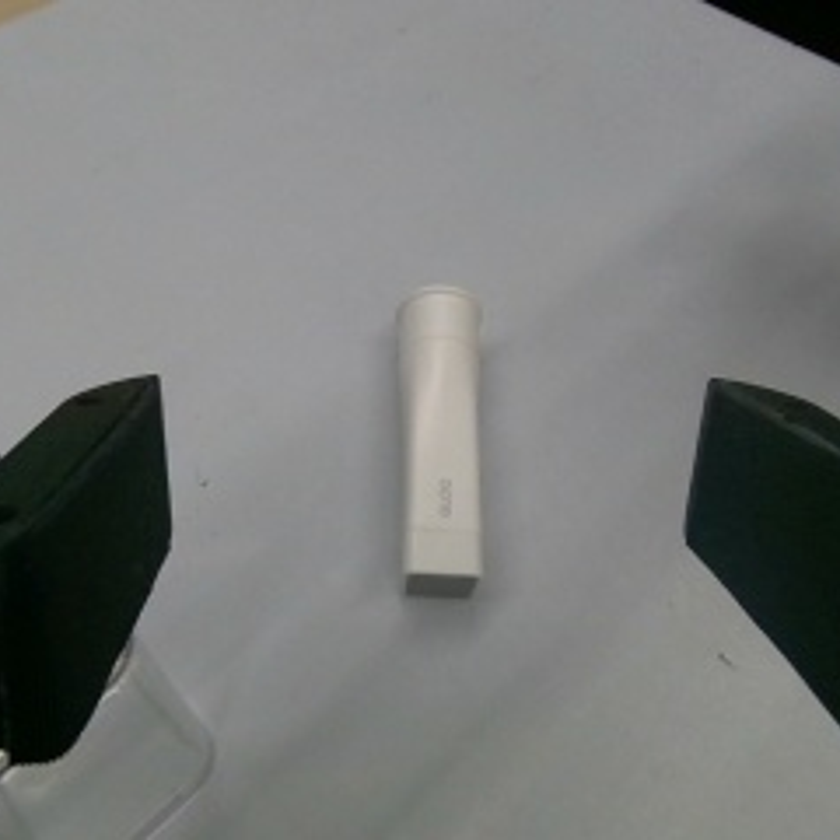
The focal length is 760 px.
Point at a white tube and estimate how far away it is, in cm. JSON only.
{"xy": [442, 442], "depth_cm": 20.4}
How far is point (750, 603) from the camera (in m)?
0.09
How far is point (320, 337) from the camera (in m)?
0.25
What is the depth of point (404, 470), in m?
0.20
